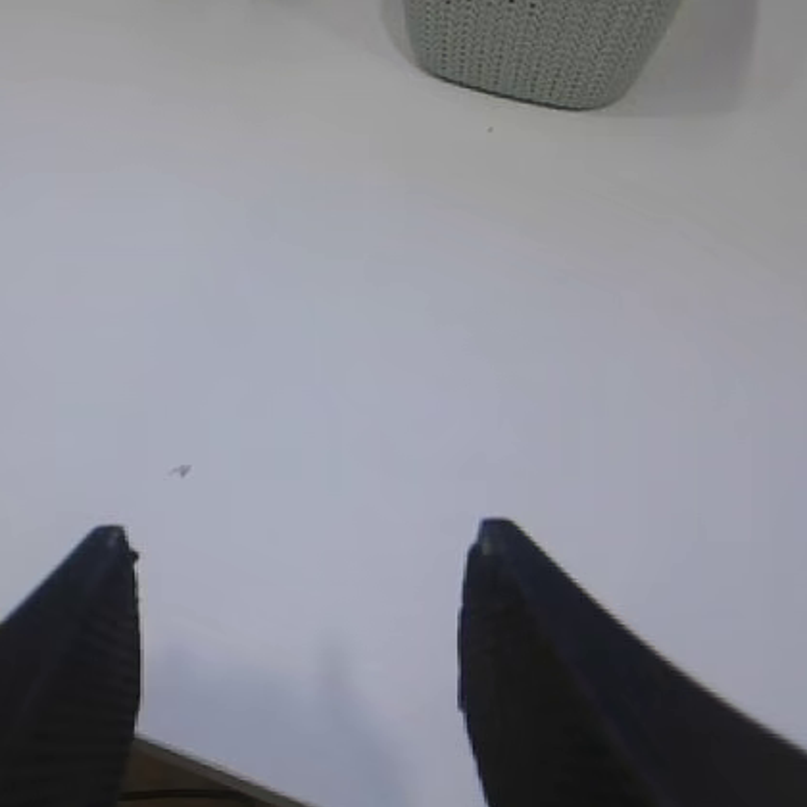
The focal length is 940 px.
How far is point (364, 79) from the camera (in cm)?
53.1
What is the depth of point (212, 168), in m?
0.483
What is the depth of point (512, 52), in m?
0.494
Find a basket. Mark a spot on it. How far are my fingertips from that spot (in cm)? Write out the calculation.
Where the fingertips would meet: pixel (296, 548), depth ≈ 12.1 cm
Basket: pixel (567, 43), depth ≈ 47.9 cm
Forward = object depth - fingertip depth = 47.9 - 12.1 = 35.8 cm
Right of the fingertips ≈ 13.4 cm
Down from the fingertips ≈ -18.1 cm
Total distance = √(forward² + right² + down²) = √(35.8² + 13.4² + (-18.1)²) = 42.3 cm
